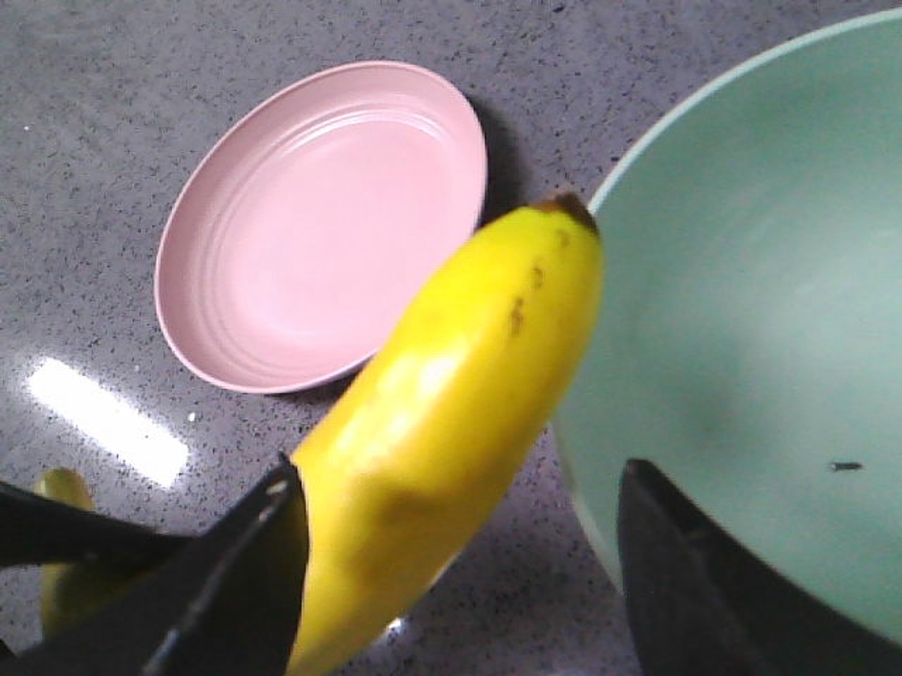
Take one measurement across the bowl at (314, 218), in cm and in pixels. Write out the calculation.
Physical size ≈ 19.3 cm
Edge pixels: (196, 372), (435, 74)
Size in pixels = √((435 − 196)² + (372 − 74)²) = 382 px
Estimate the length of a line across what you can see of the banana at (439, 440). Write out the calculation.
Physical size ≈ 3.9 cm
Edge pixels: (358, 376), (504, 491)
Size in pixels = √((504 − 358)² + (491 − 376)²) = 186 px
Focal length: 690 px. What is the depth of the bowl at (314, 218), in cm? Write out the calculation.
Depth = focal length × physical size ÷ size in pixels = 690 × 19.3 ÷ 382 = 34.9 cm
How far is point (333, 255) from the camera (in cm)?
36.7
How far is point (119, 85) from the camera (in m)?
0.534
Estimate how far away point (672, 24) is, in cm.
35.3
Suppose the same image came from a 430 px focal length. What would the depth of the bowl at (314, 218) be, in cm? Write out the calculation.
Depth = focal length × physical size ÷ size in pixels = 430 × 19.3 ÷ 382 = 21.7 cm
